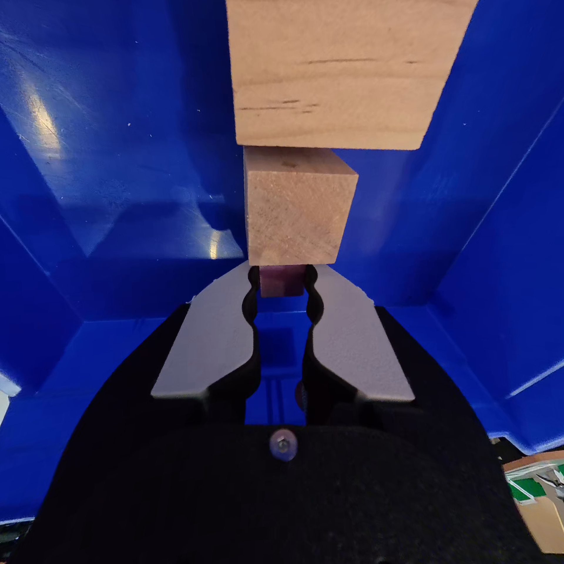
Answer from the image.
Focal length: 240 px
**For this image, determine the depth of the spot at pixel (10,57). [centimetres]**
Maybe 8.1 cm.

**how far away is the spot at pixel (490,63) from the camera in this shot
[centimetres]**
9.5 cm or so.

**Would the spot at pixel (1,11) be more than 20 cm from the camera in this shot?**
No.

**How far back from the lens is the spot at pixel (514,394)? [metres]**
0.136 m or so.

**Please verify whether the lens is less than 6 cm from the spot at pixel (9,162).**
No.

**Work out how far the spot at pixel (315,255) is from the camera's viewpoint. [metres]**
That's 0.102 m.

